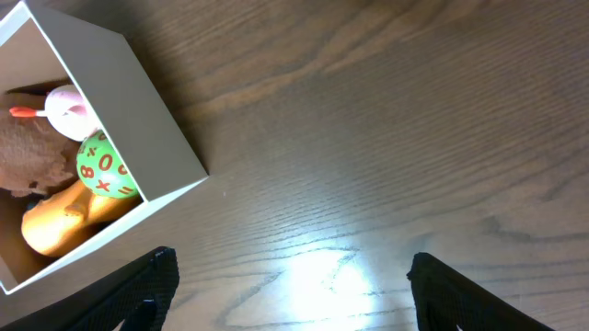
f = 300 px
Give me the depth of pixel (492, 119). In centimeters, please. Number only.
26.4
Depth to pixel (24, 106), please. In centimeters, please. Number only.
29.3
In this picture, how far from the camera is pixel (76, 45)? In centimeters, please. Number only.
25.5
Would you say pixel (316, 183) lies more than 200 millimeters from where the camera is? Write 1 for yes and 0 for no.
1
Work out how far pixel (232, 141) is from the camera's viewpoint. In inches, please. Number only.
12.5
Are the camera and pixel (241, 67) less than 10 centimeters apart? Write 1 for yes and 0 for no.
0
